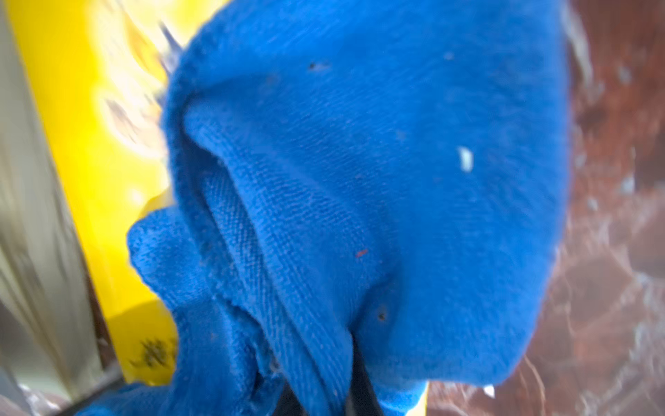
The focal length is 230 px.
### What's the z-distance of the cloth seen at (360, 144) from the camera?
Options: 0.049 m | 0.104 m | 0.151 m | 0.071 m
0.071 m

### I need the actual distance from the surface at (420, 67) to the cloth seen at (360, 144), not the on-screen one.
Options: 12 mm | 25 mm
25 mm

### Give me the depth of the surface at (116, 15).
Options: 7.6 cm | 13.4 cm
7.6 cm

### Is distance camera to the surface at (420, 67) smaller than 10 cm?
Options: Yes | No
Yes

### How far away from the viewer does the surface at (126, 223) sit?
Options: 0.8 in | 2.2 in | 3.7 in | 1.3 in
3.7 in

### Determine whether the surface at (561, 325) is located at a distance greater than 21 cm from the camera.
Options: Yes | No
No

